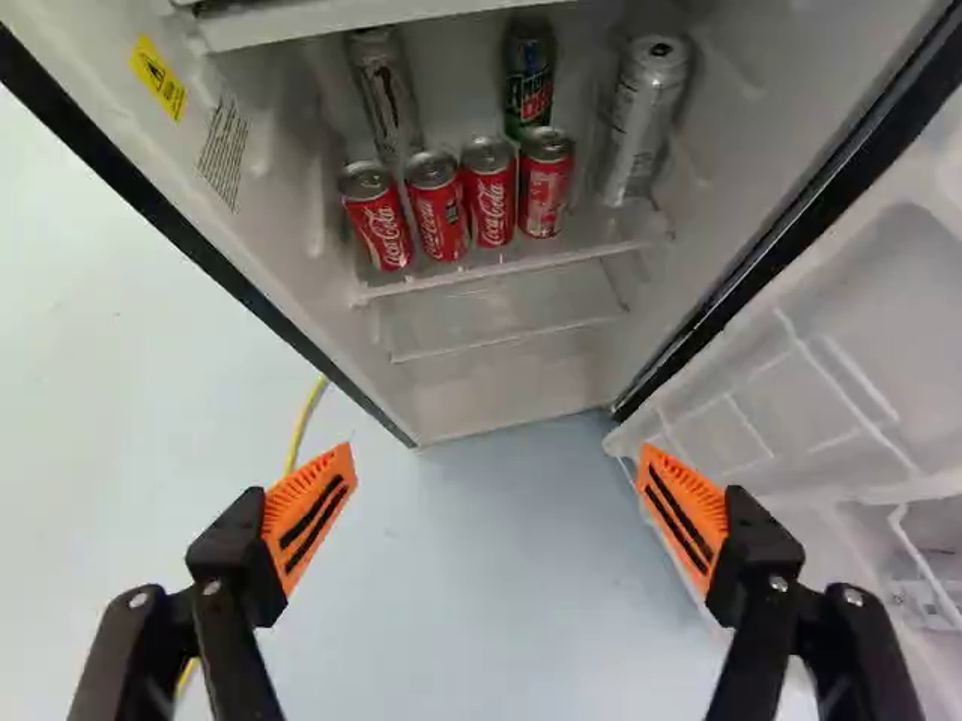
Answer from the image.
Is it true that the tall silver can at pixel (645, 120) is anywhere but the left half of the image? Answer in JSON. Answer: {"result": "yes"}
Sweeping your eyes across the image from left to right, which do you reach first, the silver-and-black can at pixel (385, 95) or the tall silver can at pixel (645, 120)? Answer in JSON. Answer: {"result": "the silver-and-black can"}
